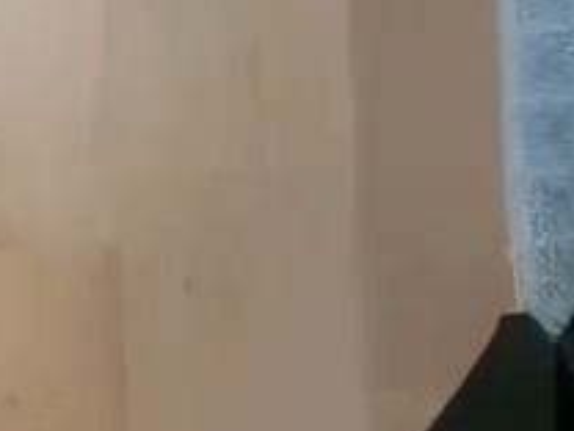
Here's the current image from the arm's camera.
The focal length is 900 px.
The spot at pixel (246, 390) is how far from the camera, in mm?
152 millimeters.
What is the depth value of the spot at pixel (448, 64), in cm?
13.4 centimeters.
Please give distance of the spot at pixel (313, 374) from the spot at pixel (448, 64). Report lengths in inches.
2.1 inches.
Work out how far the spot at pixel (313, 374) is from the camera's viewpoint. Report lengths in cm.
14.6 centimeters.
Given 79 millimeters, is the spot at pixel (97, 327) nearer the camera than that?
No.
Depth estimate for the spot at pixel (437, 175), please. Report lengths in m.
0.135 meters.
